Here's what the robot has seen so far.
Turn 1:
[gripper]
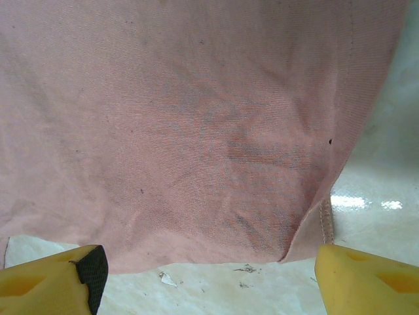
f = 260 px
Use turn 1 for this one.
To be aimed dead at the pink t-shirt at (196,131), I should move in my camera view up.
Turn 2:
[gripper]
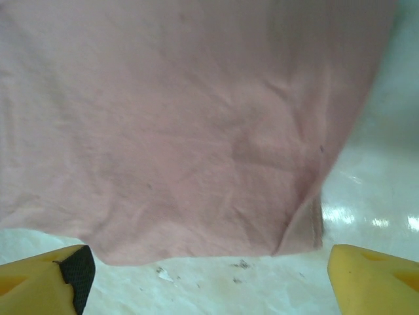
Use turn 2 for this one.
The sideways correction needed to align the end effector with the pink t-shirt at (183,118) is 1.7 centimeters to the left.
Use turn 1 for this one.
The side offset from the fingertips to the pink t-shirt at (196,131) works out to 0.8 centimeters to the left.
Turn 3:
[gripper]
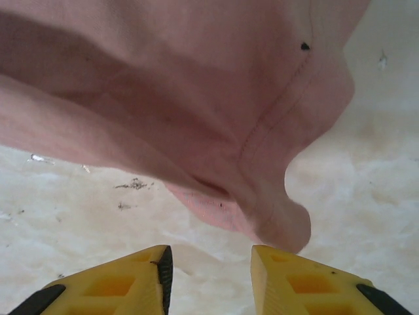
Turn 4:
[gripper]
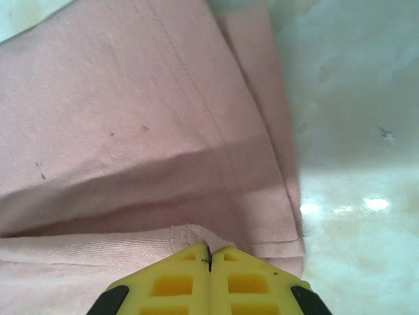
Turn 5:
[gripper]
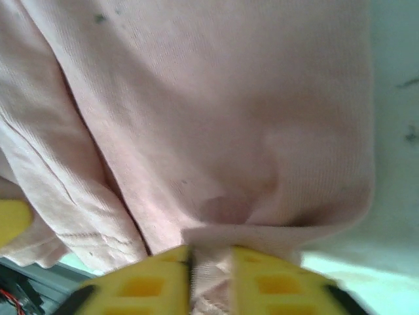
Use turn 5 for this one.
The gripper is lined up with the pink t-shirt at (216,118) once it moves 0.2 centimeters to the right and 4.8 centimeters up.
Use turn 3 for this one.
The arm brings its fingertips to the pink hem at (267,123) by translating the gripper 2.5 centimeters to the right, 3.7 centimeters up and 4.2 centimeters forward.
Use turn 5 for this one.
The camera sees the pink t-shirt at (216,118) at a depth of 8.4 centimeters.
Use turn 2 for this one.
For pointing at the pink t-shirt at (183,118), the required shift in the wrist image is up.
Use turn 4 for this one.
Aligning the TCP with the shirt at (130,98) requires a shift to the left.
